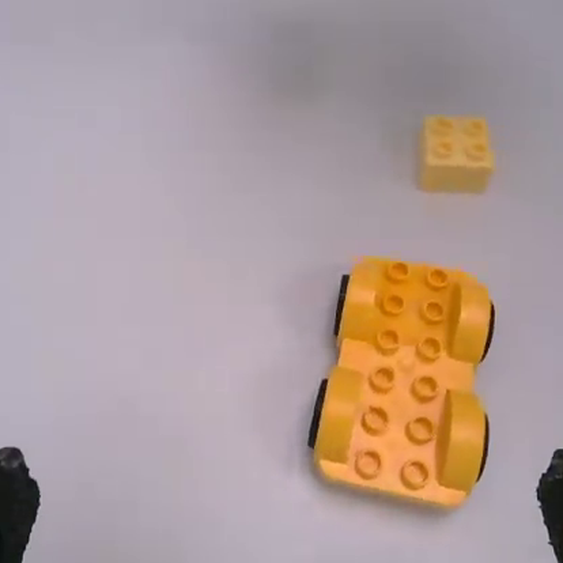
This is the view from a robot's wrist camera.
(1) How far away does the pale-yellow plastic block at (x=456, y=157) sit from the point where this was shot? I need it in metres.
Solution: 0.258 m
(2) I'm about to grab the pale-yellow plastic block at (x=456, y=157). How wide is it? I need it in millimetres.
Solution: 35 mm
